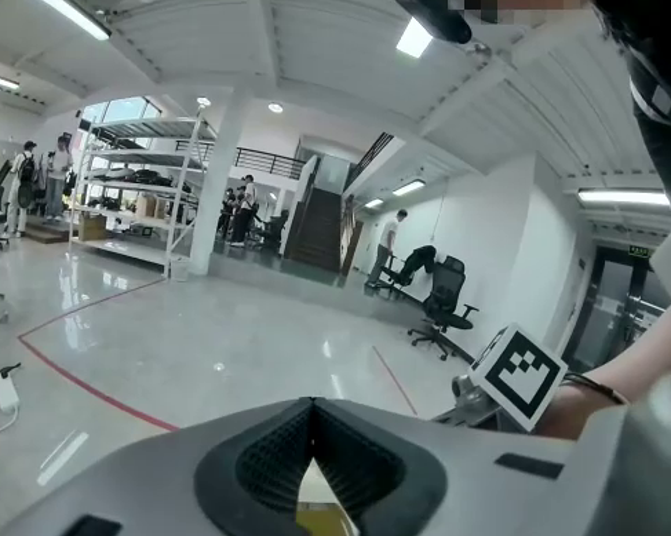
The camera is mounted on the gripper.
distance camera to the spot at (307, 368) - 4.0 ft
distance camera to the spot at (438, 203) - 13.0 ft
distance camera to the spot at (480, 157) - 8.9 ft
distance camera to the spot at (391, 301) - 10.5 ft
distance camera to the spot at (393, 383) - 4.5 ft
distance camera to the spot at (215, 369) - 3.0 ft
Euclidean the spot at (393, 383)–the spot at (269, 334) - 3.3 ft
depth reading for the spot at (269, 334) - 5.0 ft
